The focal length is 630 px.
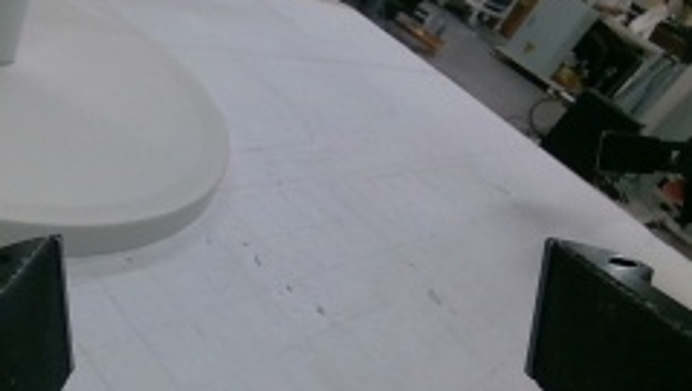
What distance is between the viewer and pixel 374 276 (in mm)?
281

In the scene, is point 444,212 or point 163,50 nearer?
point 163,50

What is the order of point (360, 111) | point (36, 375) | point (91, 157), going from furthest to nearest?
1. point (360, 111)
2. point (91, 157)
3. point (36, 375)

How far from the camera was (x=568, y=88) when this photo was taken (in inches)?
188.57

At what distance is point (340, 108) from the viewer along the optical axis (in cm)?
43.7

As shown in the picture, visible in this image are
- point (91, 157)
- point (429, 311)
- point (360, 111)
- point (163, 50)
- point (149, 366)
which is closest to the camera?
point (149, 366)

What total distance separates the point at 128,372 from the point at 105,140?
102mm

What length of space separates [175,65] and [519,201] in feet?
0.893

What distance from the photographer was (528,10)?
506.4 centimetres

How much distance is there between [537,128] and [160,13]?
11.161 feet

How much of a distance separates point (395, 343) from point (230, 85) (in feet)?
0.628

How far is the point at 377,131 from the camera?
1.435ft

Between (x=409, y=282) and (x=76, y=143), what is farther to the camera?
(x=409, y=282)

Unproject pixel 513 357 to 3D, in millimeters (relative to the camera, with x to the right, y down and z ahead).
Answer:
(73, 73, 291)

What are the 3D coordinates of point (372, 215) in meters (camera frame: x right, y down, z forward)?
(0.012, 0.011, 0.328)

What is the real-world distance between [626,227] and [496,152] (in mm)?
132

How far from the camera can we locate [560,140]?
3212 millimetres

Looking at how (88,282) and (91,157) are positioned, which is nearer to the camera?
(88,282)

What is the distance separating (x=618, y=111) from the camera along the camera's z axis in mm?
3080

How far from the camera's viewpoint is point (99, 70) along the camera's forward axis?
27.2cm

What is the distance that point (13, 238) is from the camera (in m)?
0.172

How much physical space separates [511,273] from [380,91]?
8.37 inches

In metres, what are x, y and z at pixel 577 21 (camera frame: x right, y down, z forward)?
(1.578, -1.197, 4.805)
